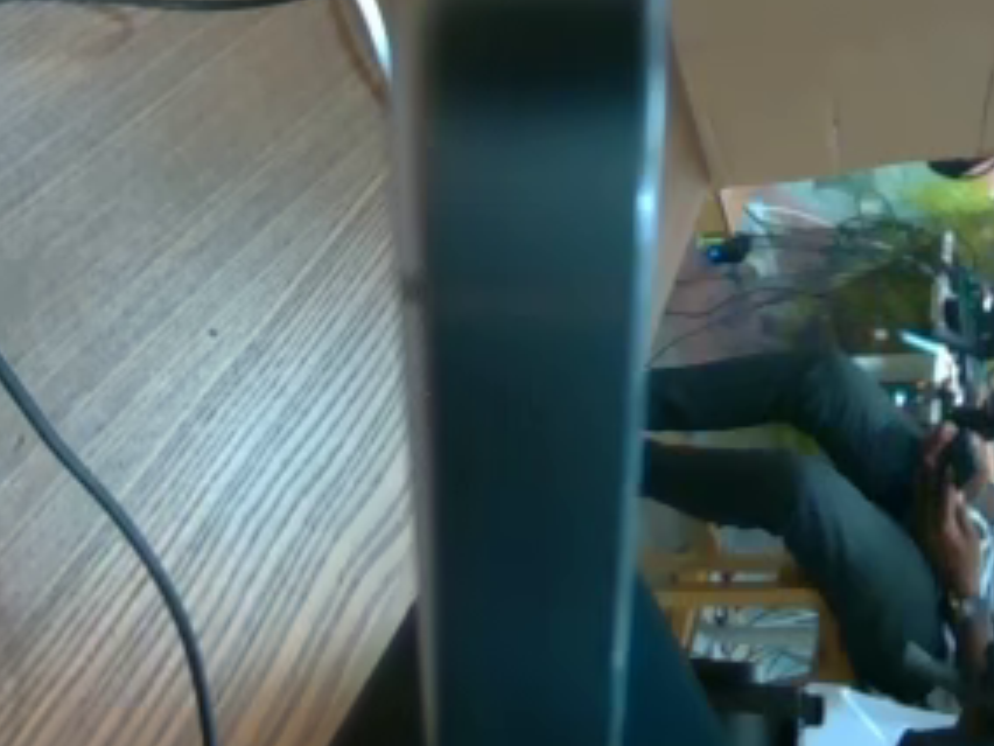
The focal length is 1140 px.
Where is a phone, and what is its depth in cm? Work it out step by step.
Pixel: (540, 183)
Edge pixels: (404, 261), (652, 272)
Span in pixels = √((652 - 404)² + (272 - 261)²) = 248 px
True span ≈ 1.1 cm
Distance from the camera = focal length · true span / span in pixels = 1140 · 1.1 / 248 = 5.1 cm
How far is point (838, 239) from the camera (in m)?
2.571
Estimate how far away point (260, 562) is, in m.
0.428
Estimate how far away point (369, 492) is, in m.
0.494
